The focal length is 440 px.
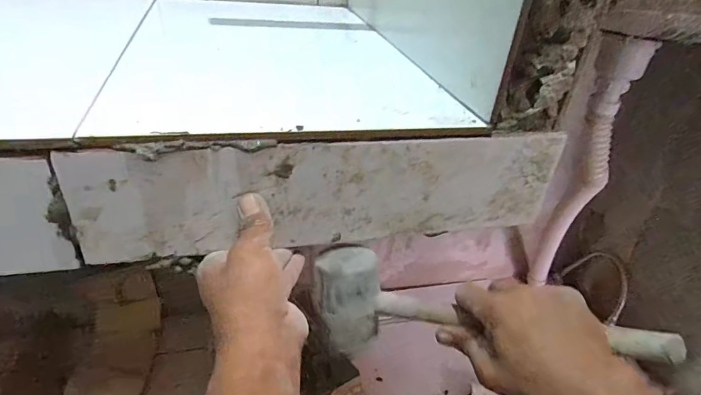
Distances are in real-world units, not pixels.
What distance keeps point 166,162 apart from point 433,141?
7.96 inches

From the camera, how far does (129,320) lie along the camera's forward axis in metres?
0.943

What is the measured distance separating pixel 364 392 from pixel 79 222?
2.487 feet

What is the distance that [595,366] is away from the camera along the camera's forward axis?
0.931ft

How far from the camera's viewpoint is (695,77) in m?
0.767

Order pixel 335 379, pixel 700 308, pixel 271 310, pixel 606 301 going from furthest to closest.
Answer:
pixel 606 301 → pixel 700 308 → pixel 335 379 → pixel 271 310

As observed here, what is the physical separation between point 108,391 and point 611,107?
109.0cm

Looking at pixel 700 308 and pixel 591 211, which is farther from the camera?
pixel 591 211

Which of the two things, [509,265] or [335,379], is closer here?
[335,379]

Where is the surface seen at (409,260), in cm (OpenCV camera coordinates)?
(15.7, 16.8, 115.7)

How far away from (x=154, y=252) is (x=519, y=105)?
0.328 m

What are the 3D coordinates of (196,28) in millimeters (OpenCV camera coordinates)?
(-194, -214, 559)

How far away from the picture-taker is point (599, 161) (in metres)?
0.816

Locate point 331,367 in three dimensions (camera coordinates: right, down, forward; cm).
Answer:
(-3.0, 27.3, 69.6)

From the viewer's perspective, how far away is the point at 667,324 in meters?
0.961

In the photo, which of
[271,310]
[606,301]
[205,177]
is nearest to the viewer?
[271,310]

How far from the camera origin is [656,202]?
0.974 meters

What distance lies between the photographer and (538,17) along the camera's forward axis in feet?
1.102

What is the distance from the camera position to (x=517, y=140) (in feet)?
1.227

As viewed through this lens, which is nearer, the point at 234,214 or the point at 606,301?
the point at 234,214

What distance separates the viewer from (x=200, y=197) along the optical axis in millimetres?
331

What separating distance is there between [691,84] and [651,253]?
439 millimetres

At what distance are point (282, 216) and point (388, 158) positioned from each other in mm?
98
